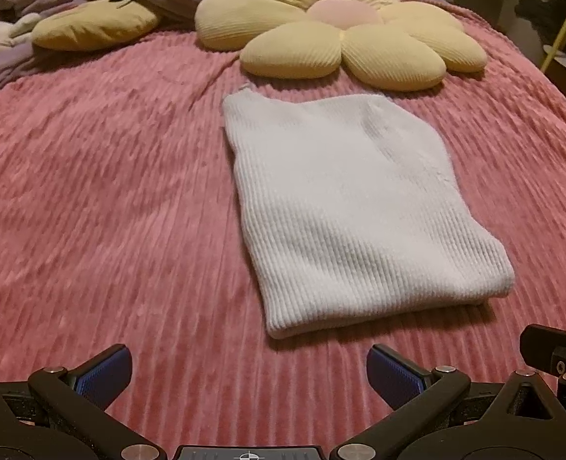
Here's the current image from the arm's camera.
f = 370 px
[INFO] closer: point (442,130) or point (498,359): point (498,359)
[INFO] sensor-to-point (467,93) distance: 49 cm
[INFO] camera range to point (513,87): 54 cm
